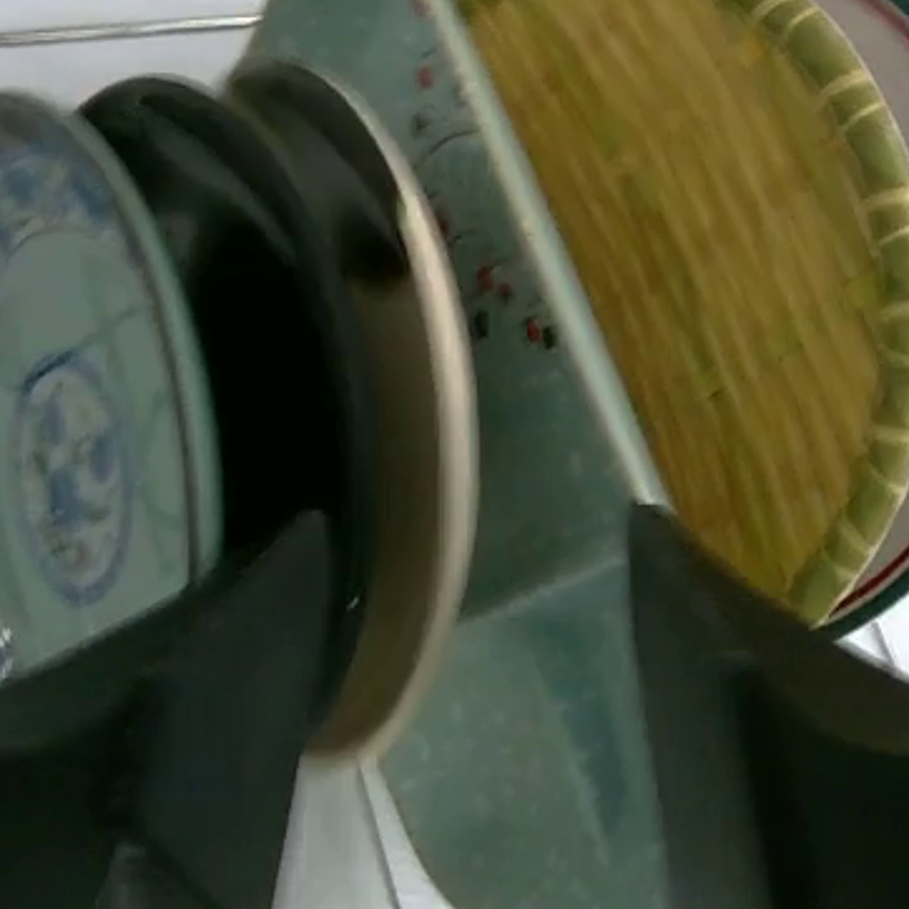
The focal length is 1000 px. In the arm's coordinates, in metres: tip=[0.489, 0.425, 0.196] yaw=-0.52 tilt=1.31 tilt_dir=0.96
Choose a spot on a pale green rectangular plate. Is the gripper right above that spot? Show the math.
Pale green rectangular plate: at (546, 623)
Where the gripper would land: (449, 557)
Gap right in the image ≈ 0.023 m
Gap up in the image ≈ -0.006 m
Image right, in the arm's axes = (cos(yaw), sin(yaw)) = (cos(-0.52), sin(-0.52)) = (0.868, -0.497)
Image up, in the arm's axes = (-sin(yaw), cos(yaw)) = (0.497, 0.868)
Move = gap right × image right + gap up × image up = 0.023 × (0.868, -0.497) + (-0.006) × (0.497, 0.868) = (0.017, -0.017) m
Goal = tip + move = (0.489, 0.425) + (0.017, -0.017) = (0.506, 0.408) m
Length of the move = √(0.017² + (-0.017)²) = 0.024 m
Lined up (within 0.02 m)? 0.024 ≥ 0.02, so no
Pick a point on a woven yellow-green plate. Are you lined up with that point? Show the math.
Woven yellow-green plate: at (709, 234)
Where the gripper would land: (449, 557)
Gap right in the image ≈ 0.052 m
Gap up in the image ≈ 0.070 m
Image right, in the arm's axes = (cos(yaw), sin(yaw)) = (cos(-0.52), sin(-0.52)) = (0.868, -0.497)
Image up, in the arm's axes = (-sin(yaw), cos(yaw)) = (0.497, 0.868)
Move = gap right × image right + gap up × image up = 0.052 × (0.868, -0.497) + 0.070 × (0.497, 0.868) = (0.080, 0.035) m
Goal = tip + move = (0.489, 0.425) + (0.080, 0.035) = (0.569, 0.460) m
Length of the move = √(0.080² + 0.035²) = 0.087 m
Lined up (within 0.02 m)? 0.087 ≥ 0.02, so no
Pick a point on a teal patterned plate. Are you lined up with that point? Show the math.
Teal patterned plate: at (21, 410)
Where the gripper would land: (449, 557)
Gap right in the image ≈ -0.079 m
Gap up in the image ≈ 0.045 m
Image right, in the arm's axes = (cos(yaw), sin(yaw)) = (cos(-0.52), sin(-0.52)) = (0.868, -0.497)
Image up, in the arm's axes = (-sin(yaw), cos(yaw)) = (0.497, 0.868)
Move = gap right × image right + gap up × image up = -0.079 × (0.868, -0.497) + 0.045 × (0.497, 0.868) = (-0.046, 0.078) m
Goal = tip + move = (0.489, 0.425) + (-0.046, 0.078) = (0.443, 0.503) m
Length of the move = √((-0.046)² + 0.078²) = 0.091 m
Lined up (within 0.02 m)? 0.091 ≥ 0.02, so no
